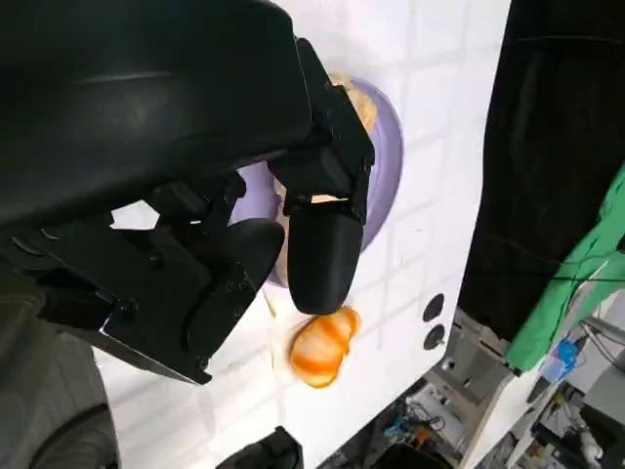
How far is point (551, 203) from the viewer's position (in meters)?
0.781

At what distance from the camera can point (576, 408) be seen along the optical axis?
1.576 metres

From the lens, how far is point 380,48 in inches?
13.80

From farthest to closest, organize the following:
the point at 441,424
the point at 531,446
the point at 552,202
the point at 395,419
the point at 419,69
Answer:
the point at 531,446 > the point at 441,424 > the point at 395,419 > the point at 552,202 > the point at 419,69

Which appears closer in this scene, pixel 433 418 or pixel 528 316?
pixel 528 316

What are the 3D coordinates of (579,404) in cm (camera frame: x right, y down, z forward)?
(108.3, 69.8, 157.2)

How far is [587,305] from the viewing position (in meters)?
0.984

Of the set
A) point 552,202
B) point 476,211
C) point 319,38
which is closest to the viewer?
point 319,38

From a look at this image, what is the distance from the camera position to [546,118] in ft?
2.478

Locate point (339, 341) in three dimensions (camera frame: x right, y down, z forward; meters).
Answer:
(0.024, 0.116, 0.424)

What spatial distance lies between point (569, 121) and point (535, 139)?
65mm

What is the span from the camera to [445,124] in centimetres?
46.2

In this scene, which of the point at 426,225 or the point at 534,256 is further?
the point at 534,256

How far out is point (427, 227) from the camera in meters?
0.525

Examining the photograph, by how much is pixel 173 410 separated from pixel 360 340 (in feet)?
0.845

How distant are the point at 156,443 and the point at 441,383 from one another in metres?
0.948

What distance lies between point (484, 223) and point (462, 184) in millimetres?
399

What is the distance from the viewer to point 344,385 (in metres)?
0.542

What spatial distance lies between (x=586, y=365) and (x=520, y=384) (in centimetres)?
77.0

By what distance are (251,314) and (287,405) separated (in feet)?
0.548

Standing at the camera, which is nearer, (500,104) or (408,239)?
(408,239)

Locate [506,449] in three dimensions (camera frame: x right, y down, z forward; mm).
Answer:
(796, 907, 1605)

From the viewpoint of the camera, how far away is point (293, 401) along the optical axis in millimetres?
475
